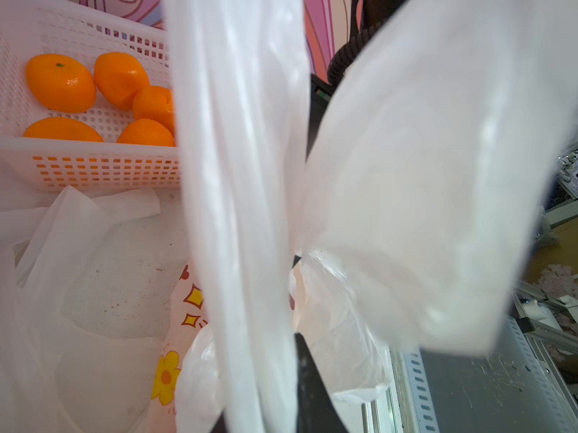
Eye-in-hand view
Distance between the spot at (10, 279) and the spot at (501, 364) please
Use centimeters. Tell me briefly.
=> Roughly 76.3 centimeters in a straight line.
Checking: how far is the spot at (64, 245) from my camera right now? Use centimeters. Tell me briefly.
=> Roughly 24.6 centimeters from the viewpoint.
Determine the distance from the spot at (206, 300) to the spot at (95, 290). Use centimeters. Answer in a sentence.
=> The distance is about 26.3 centimeters.
The spot at (206, 300) is how far from the camera? Use centimeters. Tell me briefly.
=> 6.2 centimeters or so.
What's the depth to the spot at (501, 364)? Use centimeters. Answer in a sentence.
=> It's about 49.9 centimeters away.
Find the distance between the spot at (85, 275) and the camera. Use centimeters. Tell me briefly.
=> 24.7 centimeters or so.
Give me the range from the camera to the spot at (10, 279). Use centimeters. Tell me briefly.
=> About 21.3 centimeters.
Going by depth from the camera, is the spot at (95, 290) the nearer one relative to the spot at (82, 99)? (Y/N)
=> Y
